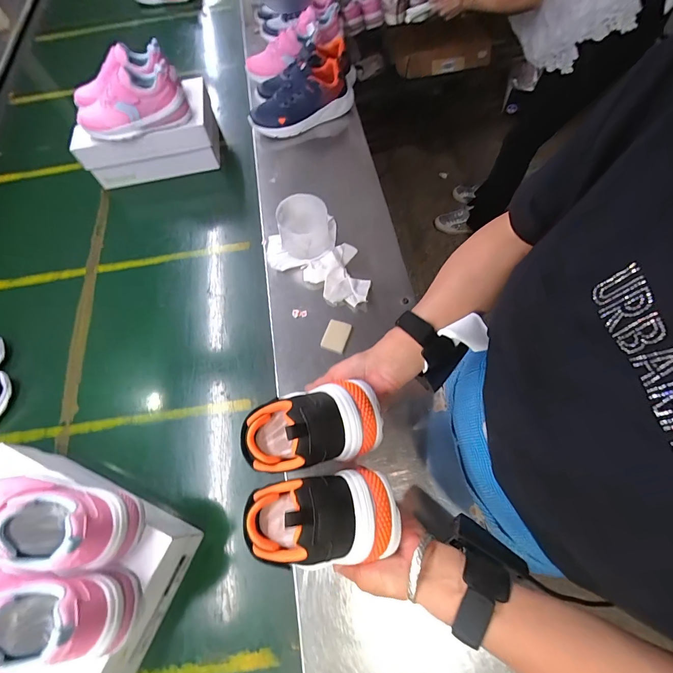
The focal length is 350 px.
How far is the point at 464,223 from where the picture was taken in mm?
1502

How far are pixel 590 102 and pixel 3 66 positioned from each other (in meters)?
1.789

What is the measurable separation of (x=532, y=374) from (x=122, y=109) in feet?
2.892

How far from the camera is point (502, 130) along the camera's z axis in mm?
1751

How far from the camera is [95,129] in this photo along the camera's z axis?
28.58 inches

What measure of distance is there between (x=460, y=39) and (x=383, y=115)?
391 mm

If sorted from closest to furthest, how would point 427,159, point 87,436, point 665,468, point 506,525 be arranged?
point 665,468
point 506,525
point 87,436
point 427,159

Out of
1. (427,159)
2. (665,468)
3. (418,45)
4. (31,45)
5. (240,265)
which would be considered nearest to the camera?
(665,468)

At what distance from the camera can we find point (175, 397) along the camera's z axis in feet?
2.038

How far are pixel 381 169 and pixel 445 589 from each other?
184.0 cm

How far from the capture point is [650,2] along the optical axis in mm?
781

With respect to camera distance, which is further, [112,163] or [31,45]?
[31,45]

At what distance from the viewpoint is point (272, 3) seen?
1040 millimetres

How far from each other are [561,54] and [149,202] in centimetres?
112.5

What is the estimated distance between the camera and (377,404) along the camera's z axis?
358 mm

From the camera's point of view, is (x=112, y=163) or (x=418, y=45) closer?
(x=112, y=163)

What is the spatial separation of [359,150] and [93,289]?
0.664 metres

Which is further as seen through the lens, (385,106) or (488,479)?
(385,106)

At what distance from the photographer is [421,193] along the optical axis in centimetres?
178.3

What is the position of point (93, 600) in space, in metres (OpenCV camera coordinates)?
(-0.240, 0.261, 0.349)

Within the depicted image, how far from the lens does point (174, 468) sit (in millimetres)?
571

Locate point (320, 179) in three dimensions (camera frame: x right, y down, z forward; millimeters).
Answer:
(-34, -345, 780)

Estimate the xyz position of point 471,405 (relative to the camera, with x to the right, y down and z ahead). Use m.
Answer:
(0.166, 0.086, 0.436)
